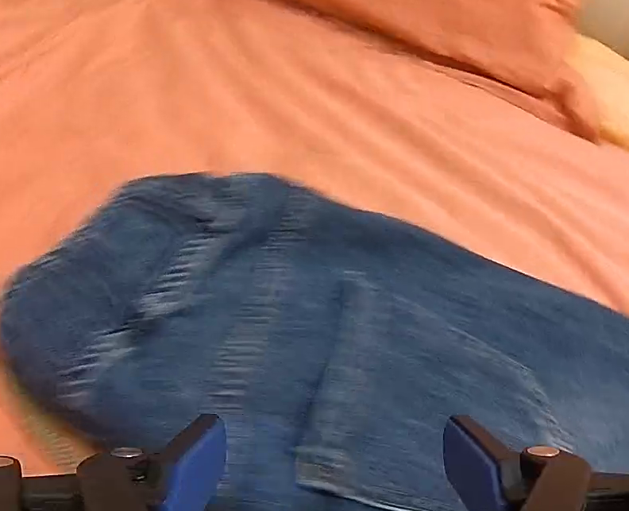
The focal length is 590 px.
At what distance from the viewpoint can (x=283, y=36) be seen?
2.006 ft

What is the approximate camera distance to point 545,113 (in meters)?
0.657

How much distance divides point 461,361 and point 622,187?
0.400m

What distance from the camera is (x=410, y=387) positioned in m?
0.266

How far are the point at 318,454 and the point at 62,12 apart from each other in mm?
526

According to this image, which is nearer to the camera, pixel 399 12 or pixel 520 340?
pixel 520 340

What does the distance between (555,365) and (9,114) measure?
400 millimetres

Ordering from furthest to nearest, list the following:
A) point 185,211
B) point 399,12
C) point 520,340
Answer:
point 399,12 → point 520,340 → point 185,211

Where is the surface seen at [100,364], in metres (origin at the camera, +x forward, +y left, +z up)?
(0.214, 0.083, -0.041)

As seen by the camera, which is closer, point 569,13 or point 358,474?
point 358,474

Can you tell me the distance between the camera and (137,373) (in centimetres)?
21.6

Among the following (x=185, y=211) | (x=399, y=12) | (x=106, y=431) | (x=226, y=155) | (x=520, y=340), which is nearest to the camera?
(x=106, y=431)

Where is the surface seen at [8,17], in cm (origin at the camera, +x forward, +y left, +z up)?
(50.2, 30.8, 24.1)

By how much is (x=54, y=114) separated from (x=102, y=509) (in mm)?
379

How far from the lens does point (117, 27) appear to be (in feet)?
1.741

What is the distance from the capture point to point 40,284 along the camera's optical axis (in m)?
0.234

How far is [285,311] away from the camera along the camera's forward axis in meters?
0.261

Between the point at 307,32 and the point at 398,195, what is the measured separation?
0.305 metres

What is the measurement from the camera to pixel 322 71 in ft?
1.854

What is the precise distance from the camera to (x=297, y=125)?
46.9 centimetres

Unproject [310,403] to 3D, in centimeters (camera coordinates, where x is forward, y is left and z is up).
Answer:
(23.2, 0.2, -5.9)

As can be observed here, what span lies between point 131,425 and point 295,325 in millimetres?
86

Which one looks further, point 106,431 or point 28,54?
point 28,54
